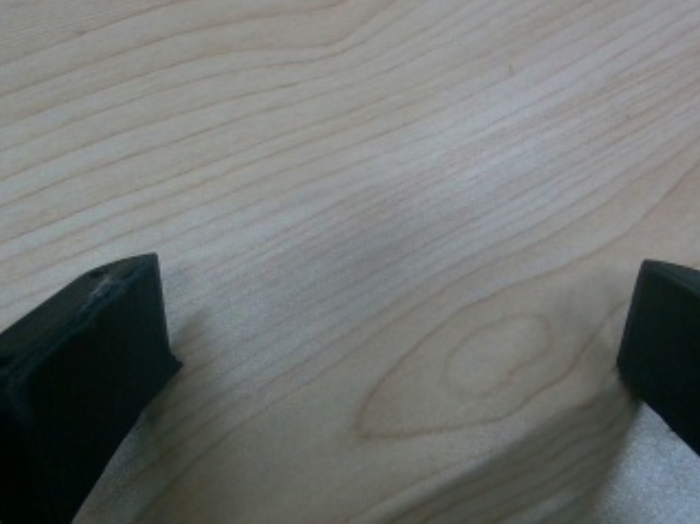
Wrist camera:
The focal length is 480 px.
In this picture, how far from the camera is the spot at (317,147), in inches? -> 4.7 inches.
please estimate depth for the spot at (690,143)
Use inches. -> 4.7 inches.
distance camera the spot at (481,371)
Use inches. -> 3.8 inches.
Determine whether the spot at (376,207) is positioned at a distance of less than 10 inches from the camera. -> yep
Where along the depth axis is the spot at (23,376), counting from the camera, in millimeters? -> About 54 millimeters from the camera.
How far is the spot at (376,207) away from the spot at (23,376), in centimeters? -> I'd say 7.7 centimeters.
